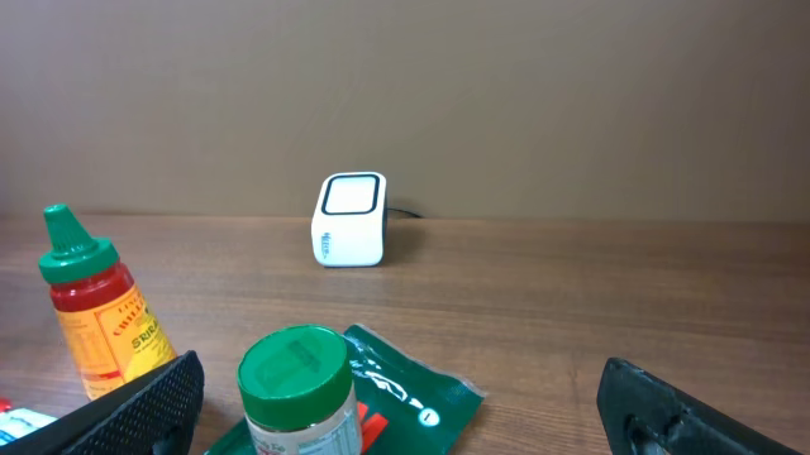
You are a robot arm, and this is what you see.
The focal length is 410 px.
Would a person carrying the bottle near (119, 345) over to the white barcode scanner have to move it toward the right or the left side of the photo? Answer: right
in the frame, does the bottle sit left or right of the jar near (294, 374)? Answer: left
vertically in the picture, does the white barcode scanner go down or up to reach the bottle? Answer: down
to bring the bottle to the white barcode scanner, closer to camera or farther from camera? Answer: farther
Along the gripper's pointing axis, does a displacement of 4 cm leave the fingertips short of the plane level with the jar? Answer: yes
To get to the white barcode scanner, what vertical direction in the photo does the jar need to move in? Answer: up
